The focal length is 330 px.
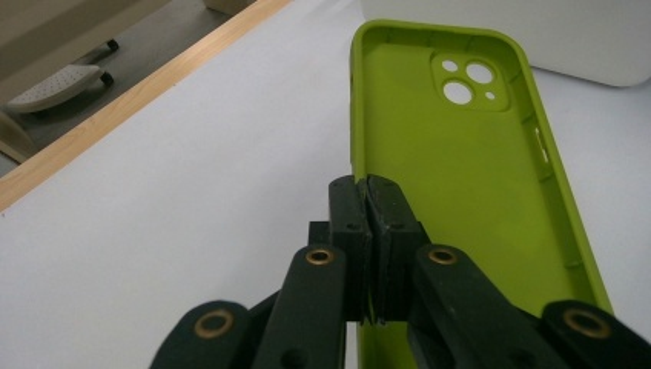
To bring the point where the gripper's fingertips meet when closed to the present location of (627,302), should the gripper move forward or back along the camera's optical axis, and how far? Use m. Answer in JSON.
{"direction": "forward", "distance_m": 0.062}

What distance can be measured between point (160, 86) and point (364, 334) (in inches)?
17.28

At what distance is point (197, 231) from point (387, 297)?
0.219 m

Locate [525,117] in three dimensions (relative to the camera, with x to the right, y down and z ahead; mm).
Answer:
(72, -24, 120)

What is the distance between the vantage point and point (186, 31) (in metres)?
1.790

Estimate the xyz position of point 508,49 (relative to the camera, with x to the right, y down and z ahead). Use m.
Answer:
(0.076, -0.056, 0.138)

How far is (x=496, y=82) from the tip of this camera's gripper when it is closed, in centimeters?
8.2

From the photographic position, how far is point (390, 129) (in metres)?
0.117

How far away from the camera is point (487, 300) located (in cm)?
5.6

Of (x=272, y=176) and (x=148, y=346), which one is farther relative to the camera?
(x=272, y=176)

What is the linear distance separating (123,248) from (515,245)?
279mm

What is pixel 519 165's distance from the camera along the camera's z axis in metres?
0.112

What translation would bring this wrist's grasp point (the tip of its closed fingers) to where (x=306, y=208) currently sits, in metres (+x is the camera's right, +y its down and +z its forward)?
(-0.024, 0.011, 0.139)

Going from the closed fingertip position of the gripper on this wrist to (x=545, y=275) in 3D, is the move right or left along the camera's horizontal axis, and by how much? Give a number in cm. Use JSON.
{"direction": "right", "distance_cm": 5.4}

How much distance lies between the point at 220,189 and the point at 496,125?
22.2 cm

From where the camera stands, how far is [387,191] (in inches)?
3.50

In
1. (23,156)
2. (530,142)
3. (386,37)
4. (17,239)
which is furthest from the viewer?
(23,156)

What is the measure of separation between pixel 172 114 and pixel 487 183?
34.1 centimetres

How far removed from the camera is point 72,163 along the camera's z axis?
13.58 inches

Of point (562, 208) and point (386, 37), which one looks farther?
point (386, 37)

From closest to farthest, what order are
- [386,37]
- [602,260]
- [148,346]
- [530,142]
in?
[530,142] → [386,37] → [602,260] → [148,346]

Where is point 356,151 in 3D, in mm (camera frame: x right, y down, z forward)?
(9, -10, 103)

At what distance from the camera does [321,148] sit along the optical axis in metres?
0.284

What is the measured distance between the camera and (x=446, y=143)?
0.377 ft

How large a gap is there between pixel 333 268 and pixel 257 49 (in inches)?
15.19

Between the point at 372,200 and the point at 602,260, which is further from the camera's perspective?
the point at 602,260

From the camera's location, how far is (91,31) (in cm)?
115.6
